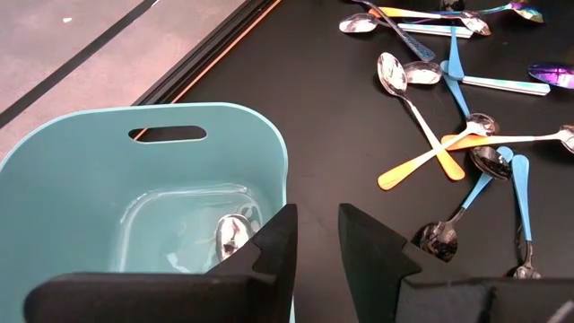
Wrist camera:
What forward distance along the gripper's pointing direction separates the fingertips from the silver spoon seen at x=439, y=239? 0.139 meters
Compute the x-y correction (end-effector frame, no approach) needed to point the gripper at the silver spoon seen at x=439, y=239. right 0.133 meters, down 0.106 meters
